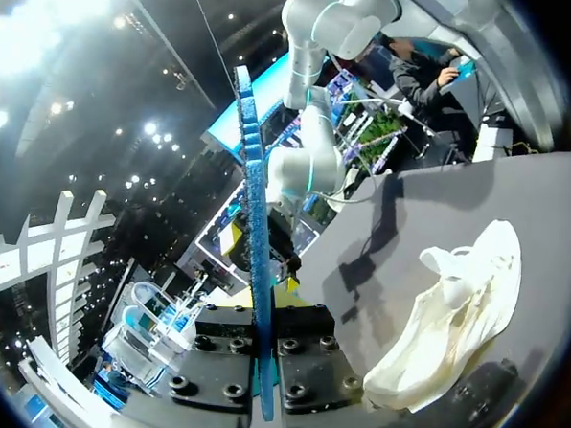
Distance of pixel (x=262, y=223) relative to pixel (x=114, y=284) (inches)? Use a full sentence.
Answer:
The Euclidean distance from pixel (x=114, y=284) to pixel (x=262, y=223) measures 341.6 inches.
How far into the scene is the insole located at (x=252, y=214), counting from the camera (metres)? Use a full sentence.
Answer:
From where the picture was taken, the insole located at (x=252, y=214) is about 0.075 metres away.
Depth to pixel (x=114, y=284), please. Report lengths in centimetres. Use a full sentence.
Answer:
Pixel (x=114, y=284) lies at roughly 526.8 centimetres from the camera.
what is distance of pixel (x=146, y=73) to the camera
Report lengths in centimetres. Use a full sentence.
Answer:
From the viewpoint of this photo, pixel (x=146, y=73) is 266.5 centimetres away.
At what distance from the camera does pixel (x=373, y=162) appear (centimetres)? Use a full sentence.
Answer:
Measured from the camera, pixel (x=373, y=162) is 248.1 centimetres away.
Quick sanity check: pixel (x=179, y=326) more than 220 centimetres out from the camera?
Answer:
Yes.
